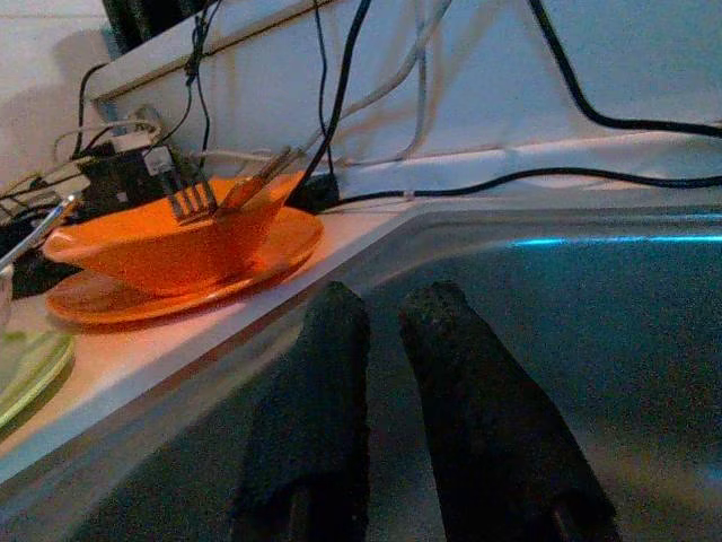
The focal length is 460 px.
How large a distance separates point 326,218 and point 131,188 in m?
0.321

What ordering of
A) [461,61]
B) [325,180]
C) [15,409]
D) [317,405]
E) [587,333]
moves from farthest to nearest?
1. [325,180]
2. [461,61]
3. [587,333]
4. [15,409]
5. [317,405]

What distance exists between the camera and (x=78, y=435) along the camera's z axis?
0.201m

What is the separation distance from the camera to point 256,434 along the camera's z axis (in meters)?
0.064

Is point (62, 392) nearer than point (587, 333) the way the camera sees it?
Yes

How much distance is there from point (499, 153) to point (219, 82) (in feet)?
1.239

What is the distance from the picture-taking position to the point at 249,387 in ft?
0.754

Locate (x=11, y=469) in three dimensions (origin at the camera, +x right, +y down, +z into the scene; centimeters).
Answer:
(-14.6, 8.5, 18.9)

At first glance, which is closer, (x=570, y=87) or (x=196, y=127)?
(x=570, y=87)

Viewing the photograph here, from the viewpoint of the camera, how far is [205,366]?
0.238 metres

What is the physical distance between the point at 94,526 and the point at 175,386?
6.9 cm

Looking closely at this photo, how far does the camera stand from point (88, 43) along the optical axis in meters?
0.738

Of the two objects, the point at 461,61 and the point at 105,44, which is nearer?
the point at 461,61

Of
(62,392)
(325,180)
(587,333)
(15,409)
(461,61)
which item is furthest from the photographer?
(325,180)

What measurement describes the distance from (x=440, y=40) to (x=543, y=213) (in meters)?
0.174

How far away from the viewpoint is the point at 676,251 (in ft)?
0.839

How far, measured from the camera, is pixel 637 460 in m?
0.301

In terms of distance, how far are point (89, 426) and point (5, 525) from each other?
5.1 centimetres

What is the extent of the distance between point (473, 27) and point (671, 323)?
10.23 inches

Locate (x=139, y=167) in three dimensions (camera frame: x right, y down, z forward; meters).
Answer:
(-0.300, -0.132, 0.608)

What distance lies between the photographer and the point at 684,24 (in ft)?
0.923

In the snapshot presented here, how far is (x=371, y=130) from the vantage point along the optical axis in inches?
18.13

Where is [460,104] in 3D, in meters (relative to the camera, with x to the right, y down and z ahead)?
(0.086, -0.140, 0.392)
